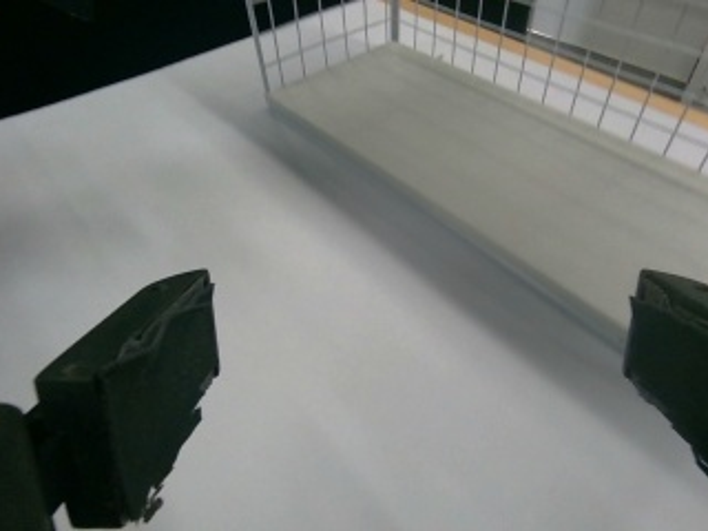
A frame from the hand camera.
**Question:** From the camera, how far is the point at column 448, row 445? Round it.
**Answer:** It's 22 centimetres away.

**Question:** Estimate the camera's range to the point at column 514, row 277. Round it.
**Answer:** The camera is 28 centimetres from the point at column 514, row 277.

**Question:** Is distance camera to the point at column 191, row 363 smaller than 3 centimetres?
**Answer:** No

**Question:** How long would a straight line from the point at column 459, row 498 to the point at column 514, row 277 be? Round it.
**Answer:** Best guess: 13 centimetres.

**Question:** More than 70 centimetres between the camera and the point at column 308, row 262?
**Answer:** No

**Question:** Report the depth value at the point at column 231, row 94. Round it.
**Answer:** About 46 centimetres.

